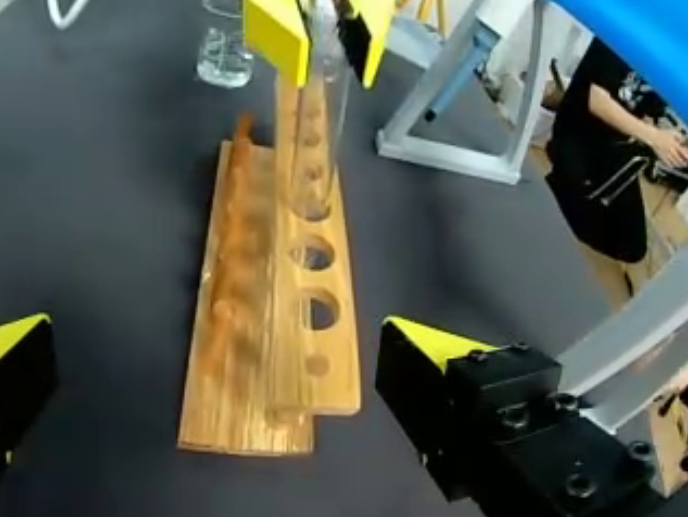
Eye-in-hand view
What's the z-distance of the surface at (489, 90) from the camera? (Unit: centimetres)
around 255.4 cm
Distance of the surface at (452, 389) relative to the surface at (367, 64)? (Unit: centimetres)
around 11.9 cm
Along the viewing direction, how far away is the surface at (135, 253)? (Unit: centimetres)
around 27.6 cm
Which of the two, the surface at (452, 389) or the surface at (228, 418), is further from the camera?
the surface at (228, 418)
